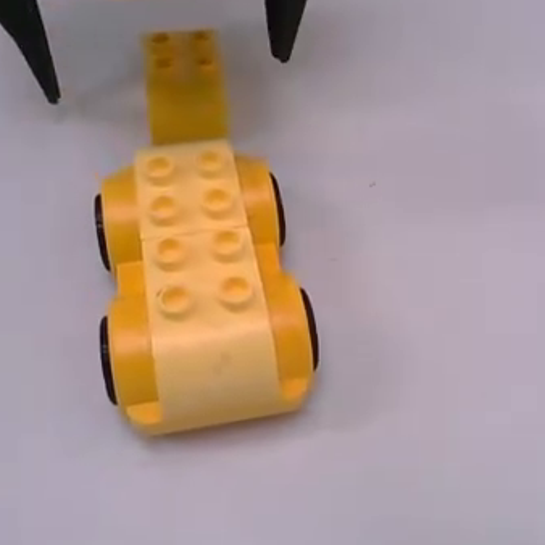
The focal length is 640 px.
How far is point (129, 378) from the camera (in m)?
0.17
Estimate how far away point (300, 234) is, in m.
0.23
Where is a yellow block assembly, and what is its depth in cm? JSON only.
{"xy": [208, 339], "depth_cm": 16.6}
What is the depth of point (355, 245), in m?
0.23
